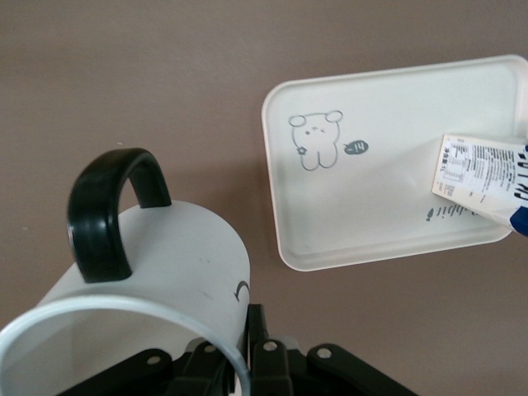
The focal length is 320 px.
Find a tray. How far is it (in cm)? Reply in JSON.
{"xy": [355, 139], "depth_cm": 35.9}
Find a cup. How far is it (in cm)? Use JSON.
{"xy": [158, 278], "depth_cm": 11.8}
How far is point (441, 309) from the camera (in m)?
0.433
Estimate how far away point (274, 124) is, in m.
0.346
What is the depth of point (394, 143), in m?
0.365
